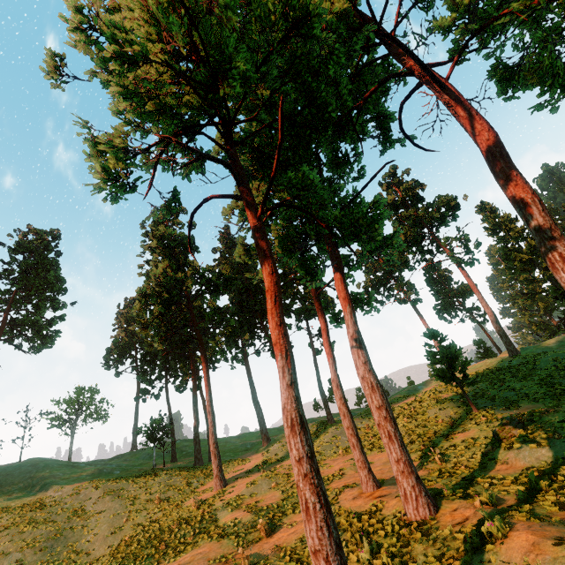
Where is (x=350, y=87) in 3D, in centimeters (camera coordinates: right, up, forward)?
(283, 805, 1168)

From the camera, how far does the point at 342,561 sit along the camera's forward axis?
4.94m

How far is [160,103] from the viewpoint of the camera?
785cm

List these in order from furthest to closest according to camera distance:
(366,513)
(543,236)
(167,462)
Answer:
(167,462) → (366,513) → (543,236)

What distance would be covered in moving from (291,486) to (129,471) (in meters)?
24.4

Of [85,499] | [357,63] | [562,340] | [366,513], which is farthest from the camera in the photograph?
[562,340]

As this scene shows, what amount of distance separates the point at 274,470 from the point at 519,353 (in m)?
28.2

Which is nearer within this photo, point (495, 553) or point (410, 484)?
point (495, 553)

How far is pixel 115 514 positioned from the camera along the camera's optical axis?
22.9m

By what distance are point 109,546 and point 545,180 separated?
112 meters

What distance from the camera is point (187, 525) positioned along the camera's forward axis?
17328mm

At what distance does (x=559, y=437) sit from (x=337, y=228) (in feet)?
42.5

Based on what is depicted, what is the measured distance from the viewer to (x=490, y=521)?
23.1 ft

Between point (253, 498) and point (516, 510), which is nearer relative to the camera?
point (516, 510)

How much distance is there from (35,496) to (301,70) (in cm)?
4076

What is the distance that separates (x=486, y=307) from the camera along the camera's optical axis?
33.0 m

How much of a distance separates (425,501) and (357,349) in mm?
5470

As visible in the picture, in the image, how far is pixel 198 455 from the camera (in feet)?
109

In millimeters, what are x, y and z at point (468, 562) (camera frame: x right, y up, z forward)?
(4463, -6732, 6785)

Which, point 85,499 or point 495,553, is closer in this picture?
point 495,553

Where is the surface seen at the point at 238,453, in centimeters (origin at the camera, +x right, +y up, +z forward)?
(-598, -2337, 3866)

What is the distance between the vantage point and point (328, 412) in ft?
107

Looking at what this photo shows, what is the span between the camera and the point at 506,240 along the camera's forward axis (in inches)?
1935
